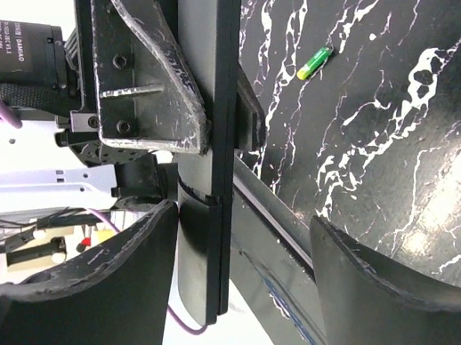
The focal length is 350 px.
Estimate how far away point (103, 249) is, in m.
0.103
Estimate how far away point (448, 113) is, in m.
0.250
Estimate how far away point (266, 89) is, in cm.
42.2
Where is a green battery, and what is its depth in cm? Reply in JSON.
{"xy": [325, 52], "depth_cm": 33.3}
